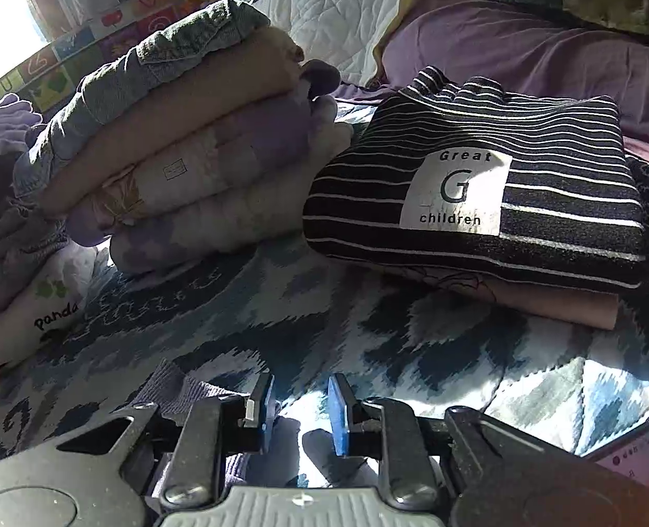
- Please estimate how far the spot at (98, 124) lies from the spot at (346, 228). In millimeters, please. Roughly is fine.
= 186
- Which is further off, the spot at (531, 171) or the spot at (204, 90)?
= spot at (204, 90)
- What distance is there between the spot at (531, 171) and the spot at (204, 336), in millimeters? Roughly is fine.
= 199
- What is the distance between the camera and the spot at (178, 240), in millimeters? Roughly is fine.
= 283
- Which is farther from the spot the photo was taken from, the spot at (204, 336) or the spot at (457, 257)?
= spot at (204, 336)
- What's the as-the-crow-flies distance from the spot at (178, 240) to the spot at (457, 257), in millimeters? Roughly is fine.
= 209
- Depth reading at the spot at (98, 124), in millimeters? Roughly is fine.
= 223
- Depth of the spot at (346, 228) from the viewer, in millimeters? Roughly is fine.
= 198
